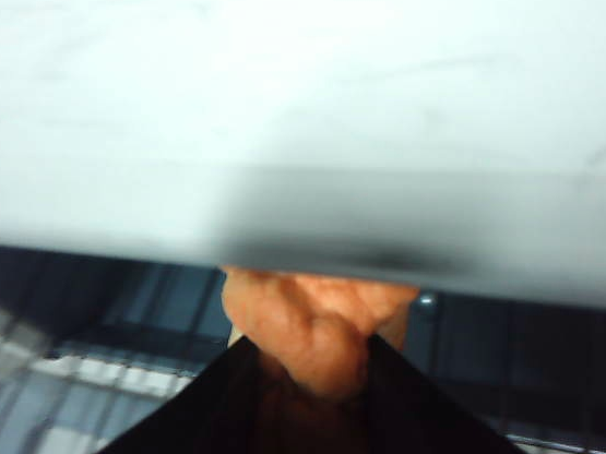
Which of the two, the loaf at 315,320 or pixel 92,335, is further from the camera? pixel 92,335
Which of the two, pixel 257,349 or pixel 48,64, is further from the camera? pixel 257,349
Which of the two, pixel 90,73 or pixel 497,379, is further from the camera? pixel 497,379
